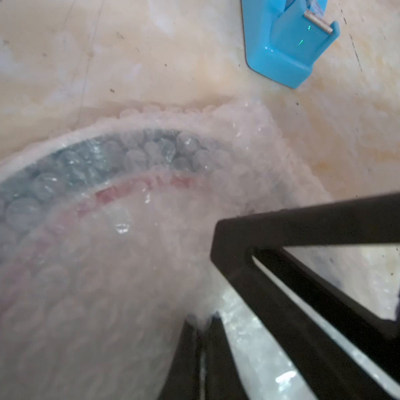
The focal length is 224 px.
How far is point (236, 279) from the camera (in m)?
0.083
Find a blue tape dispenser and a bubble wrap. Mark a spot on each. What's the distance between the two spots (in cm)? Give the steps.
Blue tape dispenser: at (290, 44), depth: about 15.1 cm
Bubble wrap: at (84, 294), depth: about 8.6 cm
Gap across the image: about 16.8 cm
Depth gap = 15.1 - 8.6 = 6.5 cm
Distance = sqrt(gap across the image^2 + depth gap^2) = sqrt(16.8^2 + 6.5^2) = 18.0 cm
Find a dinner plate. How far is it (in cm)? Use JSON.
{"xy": [84, 163], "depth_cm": 9.2}
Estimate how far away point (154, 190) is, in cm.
10.4
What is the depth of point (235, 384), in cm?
6.1
